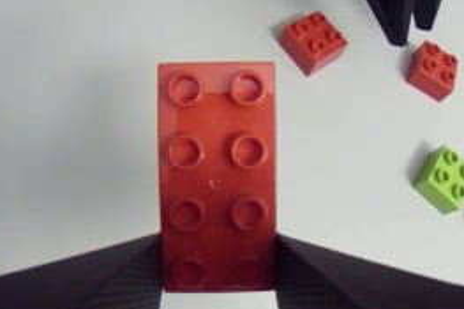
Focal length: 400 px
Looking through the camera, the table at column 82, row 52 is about 10 inches away.
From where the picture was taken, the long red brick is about 4 inches away.
